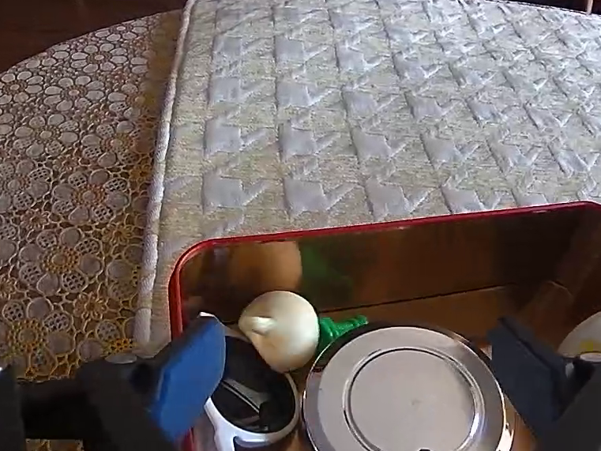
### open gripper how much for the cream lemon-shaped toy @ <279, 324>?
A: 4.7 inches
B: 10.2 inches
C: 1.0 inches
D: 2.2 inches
C: 1.0 inches

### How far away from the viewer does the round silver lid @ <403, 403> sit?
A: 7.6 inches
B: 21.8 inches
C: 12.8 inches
A: 7.6 inches

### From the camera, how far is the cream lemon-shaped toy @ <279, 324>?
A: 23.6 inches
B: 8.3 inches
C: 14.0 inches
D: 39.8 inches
B: 8.3 inches

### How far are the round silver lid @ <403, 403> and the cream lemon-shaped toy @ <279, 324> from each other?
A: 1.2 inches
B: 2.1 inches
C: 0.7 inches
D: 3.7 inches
B: 2.1 inches

